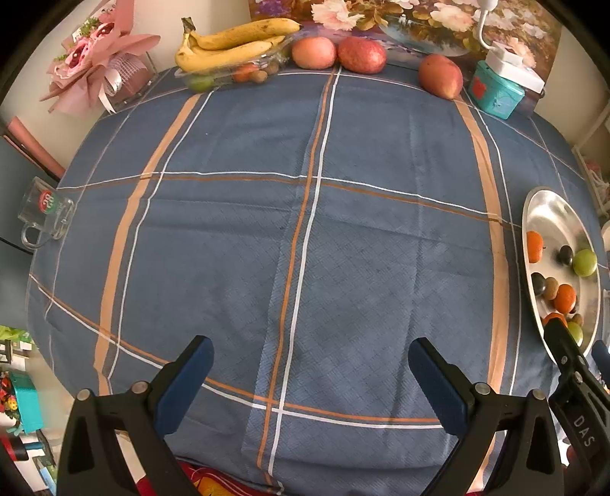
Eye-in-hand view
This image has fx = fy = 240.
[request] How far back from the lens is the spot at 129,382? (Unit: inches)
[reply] 7
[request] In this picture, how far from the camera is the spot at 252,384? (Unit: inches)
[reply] 7
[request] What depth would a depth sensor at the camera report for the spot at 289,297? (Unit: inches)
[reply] 8
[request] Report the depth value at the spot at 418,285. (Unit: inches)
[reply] 7
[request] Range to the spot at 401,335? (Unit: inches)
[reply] 7
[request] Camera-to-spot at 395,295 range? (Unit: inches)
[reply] 7
